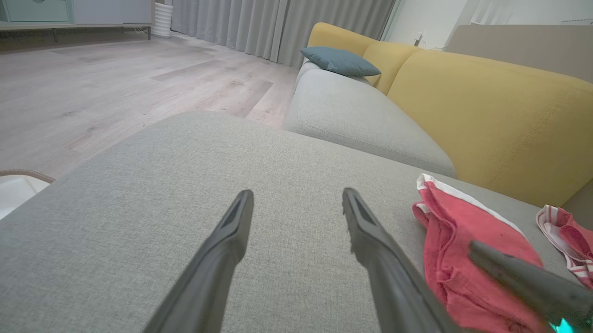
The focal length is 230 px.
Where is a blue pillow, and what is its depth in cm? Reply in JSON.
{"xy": [340, 61], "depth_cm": 160.9}
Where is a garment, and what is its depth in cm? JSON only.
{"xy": [463, 241], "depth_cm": 22.8}
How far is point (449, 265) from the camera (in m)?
0.221
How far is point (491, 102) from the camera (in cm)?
70.8
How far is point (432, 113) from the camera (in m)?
1.004
